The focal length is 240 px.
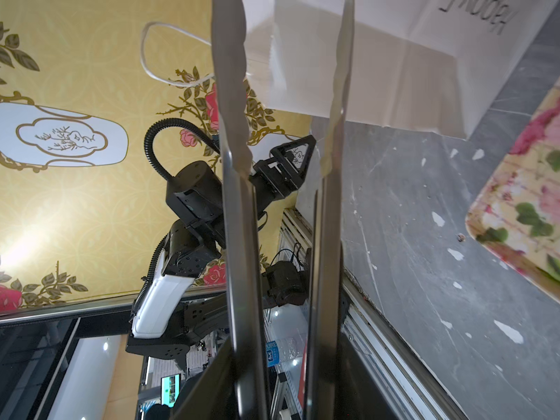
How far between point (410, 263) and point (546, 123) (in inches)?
8.70

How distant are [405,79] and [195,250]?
1.055 ft

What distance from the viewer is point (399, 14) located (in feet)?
0.643

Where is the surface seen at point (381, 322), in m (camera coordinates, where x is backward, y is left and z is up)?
(-0.430, -0.186, -0.193)

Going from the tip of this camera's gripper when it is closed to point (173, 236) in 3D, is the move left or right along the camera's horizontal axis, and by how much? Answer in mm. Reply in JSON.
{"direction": "left", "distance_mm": 168}

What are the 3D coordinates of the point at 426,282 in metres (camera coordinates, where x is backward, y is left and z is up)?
(-0.347, -0.217, -0.100)

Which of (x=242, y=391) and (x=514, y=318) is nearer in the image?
(x=242, y=391)

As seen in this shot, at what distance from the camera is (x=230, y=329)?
78 millimetres

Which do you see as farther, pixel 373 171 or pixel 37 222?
pixel 37 222

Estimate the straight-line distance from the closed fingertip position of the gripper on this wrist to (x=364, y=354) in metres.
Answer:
0.456

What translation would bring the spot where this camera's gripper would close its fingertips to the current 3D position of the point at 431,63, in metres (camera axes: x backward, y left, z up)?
(-0.136, -0.146, 0.185)

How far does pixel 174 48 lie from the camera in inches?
20.80

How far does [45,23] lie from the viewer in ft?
1.483

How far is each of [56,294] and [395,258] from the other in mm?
901

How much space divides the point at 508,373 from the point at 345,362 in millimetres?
320

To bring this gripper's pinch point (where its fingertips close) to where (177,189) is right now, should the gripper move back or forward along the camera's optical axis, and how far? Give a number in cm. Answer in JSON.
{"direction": "forward", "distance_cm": 21.2}

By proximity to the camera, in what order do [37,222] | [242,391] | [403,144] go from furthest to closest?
1. [37,222]
2. [403,144]
3. [242,391]

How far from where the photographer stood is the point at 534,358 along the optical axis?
0.780 feet

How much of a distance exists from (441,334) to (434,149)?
0.789 feet

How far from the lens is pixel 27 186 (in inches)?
21.77

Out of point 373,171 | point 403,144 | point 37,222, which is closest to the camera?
point 403,144

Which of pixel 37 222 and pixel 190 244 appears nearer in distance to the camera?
pixel 190 244

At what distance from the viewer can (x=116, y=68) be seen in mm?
508

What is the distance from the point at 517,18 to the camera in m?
0.221

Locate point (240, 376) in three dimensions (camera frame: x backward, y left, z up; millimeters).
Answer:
(-76, 13, -50)

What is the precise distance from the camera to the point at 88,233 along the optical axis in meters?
0.639

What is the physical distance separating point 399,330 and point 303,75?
398 millimetres
